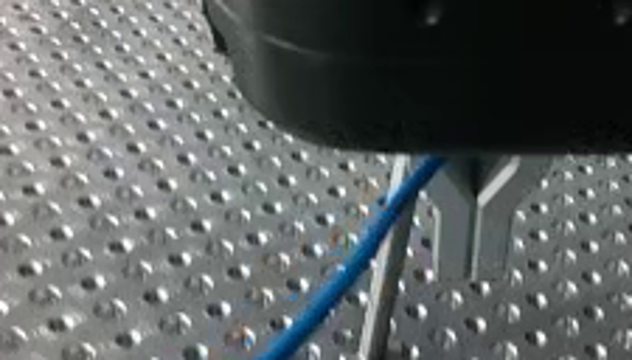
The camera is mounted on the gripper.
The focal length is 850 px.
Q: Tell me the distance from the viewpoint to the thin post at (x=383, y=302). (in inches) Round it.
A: The distance between the lens and the thin post at (x=383, y=302) is 9 in.
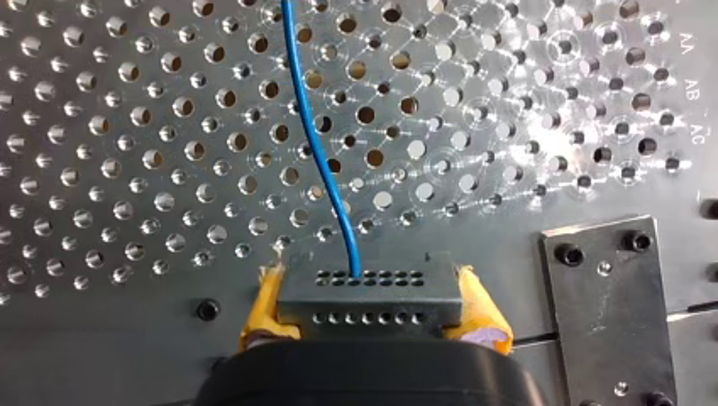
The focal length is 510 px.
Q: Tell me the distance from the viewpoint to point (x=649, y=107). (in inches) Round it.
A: The distance between the lens and point (x=649, y=107) is 9 in.
